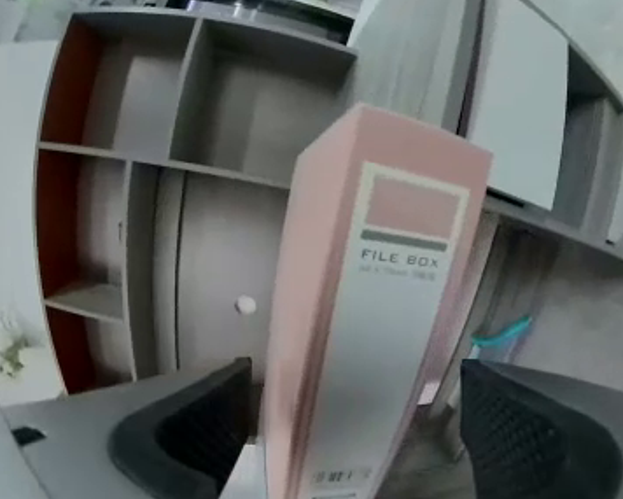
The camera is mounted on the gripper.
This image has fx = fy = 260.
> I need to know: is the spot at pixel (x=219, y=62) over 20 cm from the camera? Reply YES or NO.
YES
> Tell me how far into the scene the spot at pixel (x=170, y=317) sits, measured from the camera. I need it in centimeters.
approx. 60.1 cm
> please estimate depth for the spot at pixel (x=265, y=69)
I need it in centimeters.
approx. 48.6 cm
